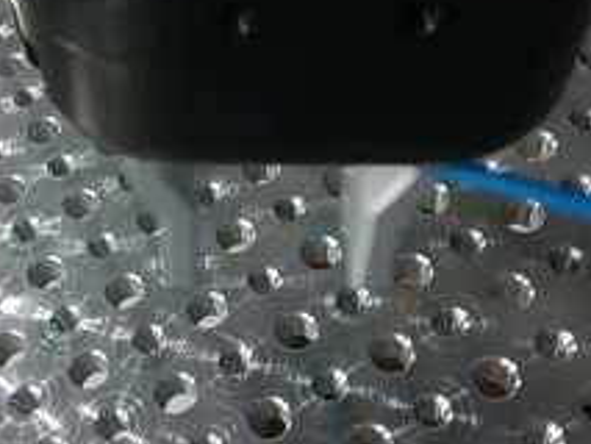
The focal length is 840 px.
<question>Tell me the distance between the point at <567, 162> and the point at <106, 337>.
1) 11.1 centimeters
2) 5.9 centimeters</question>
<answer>1) 11.1 centimeters</answer>
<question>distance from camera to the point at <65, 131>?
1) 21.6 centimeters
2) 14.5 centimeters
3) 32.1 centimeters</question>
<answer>1) 21.6 centimeters</answer>
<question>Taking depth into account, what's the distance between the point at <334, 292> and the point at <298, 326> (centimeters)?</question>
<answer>1.1 centimeters</answer>
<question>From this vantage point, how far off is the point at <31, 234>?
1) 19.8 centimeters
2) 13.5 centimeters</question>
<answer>1) 19.8 centimeters</answer>
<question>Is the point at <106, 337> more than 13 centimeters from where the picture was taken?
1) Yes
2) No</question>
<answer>1) Yes</answer>
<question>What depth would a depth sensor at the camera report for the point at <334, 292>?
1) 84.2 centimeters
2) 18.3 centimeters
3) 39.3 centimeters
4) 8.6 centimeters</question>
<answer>2) 18.3 centimeters</answer>
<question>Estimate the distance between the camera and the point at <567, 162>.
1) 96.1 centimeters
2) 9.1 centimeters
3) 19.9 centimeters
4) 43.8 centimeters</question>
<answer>3) 19.9 centimeters</answer>
